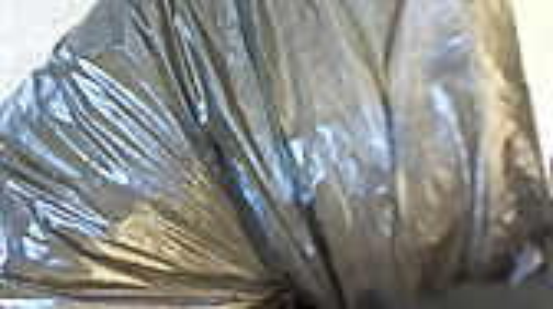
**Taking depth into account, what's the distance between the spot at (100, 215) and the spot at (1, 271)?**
43 millimetres

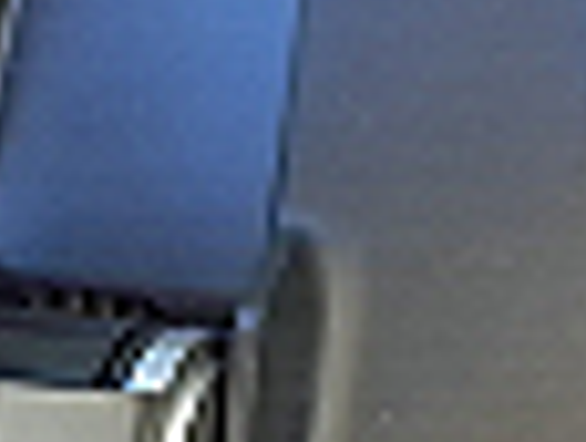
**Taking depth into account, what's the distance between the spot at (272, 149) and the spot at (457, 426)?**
154 millimetres

